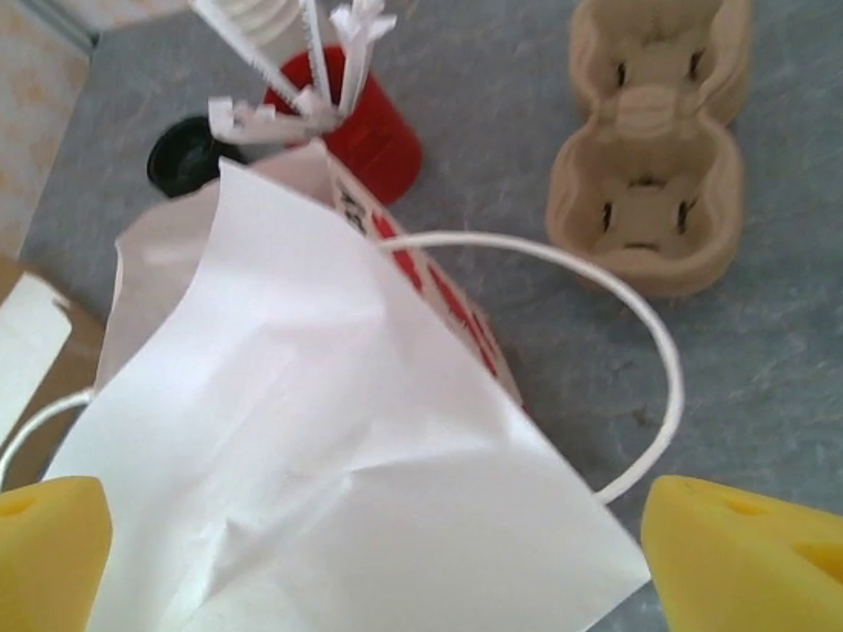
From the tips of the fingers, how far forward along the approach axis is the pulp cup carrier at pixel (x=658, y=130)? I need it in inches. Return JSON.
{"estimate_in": 11.6}
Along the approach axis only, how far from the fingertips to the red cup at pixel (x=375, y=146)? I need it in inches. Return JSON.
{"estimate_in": 15.8}
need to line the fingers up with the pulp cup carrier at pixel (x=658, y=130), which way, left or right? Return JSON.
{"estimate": "right"}
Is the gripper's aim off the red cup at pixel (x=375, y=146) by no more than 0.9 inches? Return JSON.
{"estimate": false}
